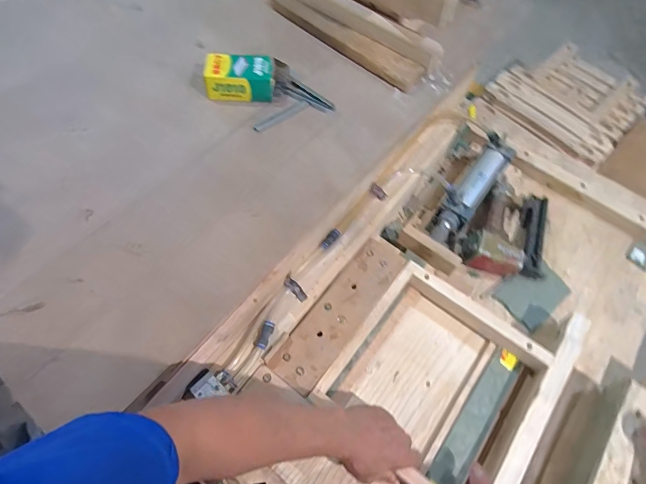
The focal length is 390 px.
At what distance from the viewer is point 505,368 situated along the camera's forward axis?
64.1cm

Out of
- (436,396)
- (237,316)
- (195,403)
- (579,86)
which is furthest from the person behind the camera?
(579,86)

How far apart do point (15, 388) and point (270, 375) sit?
1.029 ft

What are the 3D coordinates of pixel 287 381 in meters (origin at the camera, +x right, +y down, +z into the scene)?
(-0.054, 0.209, 0.576)

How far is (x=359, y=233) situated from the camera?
2.247 ft

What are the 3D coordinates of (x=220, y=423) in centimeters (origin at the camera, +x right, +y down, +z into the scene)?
(-9.7, 17.3, 36.7)

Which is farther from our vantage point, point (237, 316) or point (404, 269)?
point (404, 269)

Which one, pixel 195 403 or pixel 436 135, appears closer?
pixel 195 403

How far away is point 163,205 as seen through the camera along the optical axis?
0.60 metres

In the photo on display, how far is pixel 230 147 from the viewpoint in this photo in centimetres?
65.3

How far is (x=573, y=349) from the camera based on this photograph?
620mm

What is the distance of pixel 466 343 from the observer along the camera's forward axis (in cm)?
67.5

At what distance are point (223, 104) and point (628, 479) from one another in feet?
2.79

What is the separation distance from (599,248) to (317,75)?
26.22 inches

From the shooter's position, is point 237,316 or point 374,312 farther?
point 374,312

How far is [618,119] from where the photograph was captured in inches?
70.01

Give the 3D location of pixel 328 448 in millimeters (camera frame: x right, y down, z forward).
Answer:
(7, 250, 468)

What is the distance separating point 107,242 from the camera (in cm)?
56.9

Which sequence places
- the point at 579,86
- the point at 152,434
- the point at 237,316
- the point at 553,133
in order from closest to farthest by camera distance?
1. the point at 152,434
2. the point at 237,316
3. the point at 553,133
4. the point at 579,86

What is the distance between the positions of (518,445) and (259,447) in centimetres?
39.4

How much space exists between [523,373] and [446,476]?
23.3 cm

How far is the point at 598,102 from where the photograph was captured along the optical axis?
5.831 feet

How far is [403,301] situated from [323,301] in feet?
0.51
